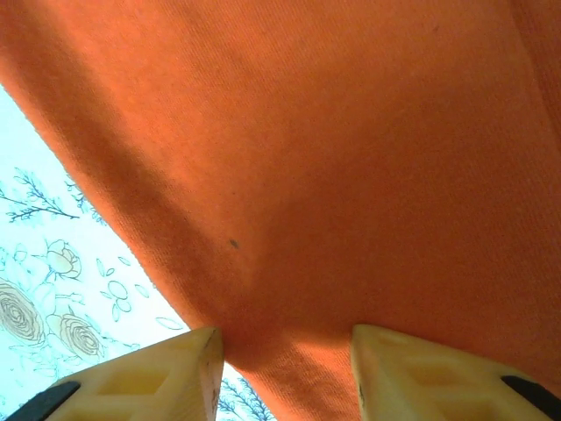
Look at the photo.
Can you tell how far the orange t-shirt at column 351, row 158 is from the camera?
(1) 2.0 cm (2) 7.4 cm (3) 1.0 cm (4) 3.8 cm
2
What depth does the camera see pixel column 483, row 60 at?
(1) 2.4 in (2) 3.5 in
1
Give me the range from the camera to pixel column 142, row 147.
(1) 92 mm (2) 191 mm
1
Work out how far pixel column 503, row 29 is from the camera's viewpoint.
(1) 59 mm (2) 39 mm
1
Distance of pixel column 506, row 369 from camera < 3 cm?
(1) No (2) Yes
1
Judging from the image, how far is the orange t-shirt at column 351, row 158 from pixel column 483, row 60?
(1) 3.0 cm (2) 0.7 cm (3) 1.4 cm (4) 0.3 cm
1
